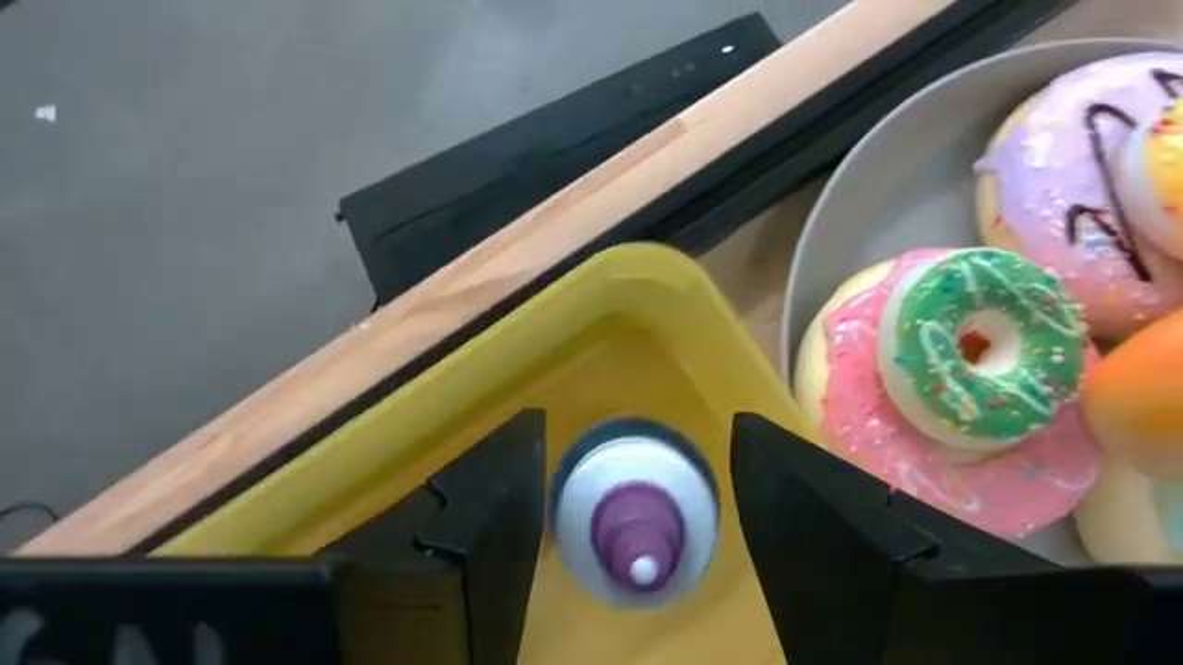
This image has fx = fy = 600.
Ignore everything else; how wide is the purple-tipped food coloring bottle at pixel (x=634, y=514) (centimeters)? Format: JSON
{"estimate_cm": 2.8}
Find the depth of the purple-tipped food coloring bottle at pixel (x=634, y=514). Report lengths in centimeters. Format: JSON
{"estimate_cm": 9.0}
